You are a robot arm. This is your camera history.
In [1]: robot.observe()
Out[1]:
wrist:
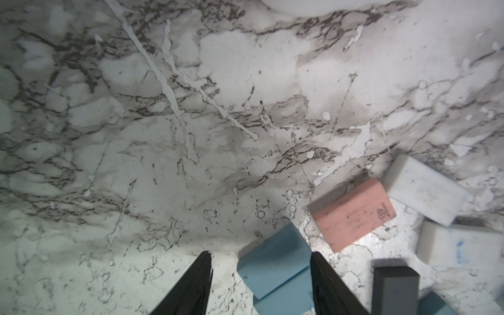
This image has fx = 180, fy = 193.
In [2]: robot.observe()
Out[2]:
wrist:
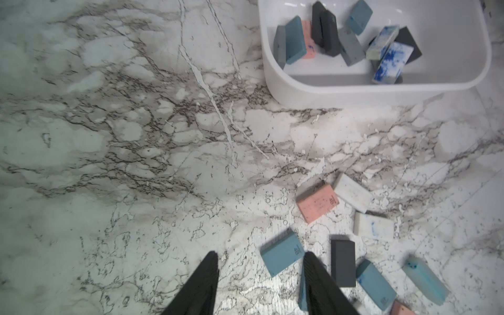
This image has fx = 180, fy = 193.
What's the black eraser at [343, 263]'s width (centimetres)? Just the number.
2.7
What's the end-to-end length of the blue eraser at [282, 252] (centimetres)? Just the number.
4.2
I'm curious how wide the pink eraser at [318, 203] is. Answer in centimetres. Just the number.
2.5
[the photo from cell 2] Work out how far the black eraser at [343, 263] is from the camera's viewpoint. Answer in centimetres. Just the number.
19.3
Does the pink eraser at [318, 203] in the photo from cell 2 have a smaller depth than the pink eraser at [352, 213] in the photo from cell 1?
No.
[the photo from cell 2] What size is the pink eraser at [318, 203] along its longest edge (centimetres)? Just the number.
4.4
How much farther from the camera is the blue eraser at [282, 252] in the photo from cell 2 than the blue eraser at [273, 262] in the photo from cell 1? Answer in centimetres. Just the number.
8.0
